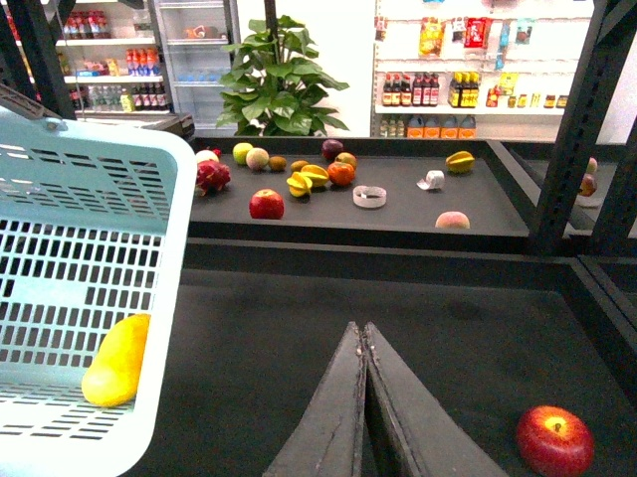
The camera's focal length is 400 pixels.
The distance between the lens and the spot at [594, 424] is 53 cm.
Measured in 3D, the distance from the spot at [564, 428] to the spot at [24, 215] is 70 cm.
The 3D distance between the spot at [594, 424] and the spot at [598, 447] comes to 4 cm.
